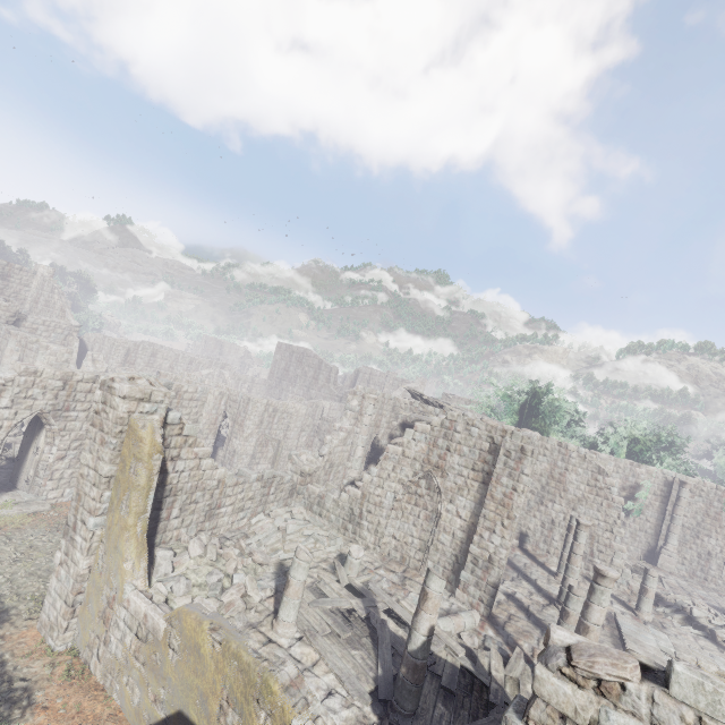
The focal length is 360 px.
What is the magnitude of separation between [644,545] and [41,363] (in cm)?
4455

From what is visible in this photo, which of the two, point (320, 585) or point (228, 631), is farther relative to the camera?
point (320, 585)

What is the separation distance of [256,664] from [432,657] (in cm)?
557

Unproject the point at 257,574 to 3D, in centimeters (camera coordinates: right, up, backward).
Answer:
(-358, -726, -1240)

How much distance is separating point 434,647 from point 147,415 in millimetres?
10772

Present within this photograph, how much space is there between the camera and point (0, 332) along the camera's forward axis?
28.2m

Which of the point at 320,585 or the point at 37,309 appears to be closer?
the point at 320,585

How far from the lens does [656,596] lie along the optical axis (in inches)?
763

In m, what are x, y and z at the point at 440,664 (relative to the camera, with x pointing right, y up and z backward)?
(2.15, -8.36, -10.04)

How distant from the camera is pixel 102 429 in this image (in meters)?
10.2

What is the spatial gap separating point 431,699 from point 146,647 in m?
6.90

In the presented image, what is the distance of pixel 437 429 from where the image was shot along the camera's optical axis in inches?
631

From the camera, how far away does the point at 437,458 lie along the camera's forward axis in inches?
623

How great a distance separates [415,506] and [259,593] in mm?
7255

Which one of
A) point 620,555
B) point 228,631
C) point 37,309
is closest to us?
point 228,631

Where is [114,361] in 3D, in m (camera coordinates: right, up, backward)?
(-26.95, 0.06, -39.47)

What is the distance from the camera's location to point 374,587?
42.5ft

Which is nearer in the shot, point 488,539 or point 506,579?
point 488,539

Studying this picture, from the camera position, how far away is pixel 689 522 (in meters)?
26.2

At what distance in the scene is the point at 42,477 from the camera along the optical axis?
54.8 feet

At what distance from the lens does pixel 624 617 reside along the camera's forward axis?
15883 mm

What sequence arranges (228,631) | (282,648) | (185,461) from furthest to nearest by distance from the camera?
1. (185,461)
2. (282,648)
3. (228,631)

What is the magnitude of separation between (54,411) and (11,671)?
1082 cm
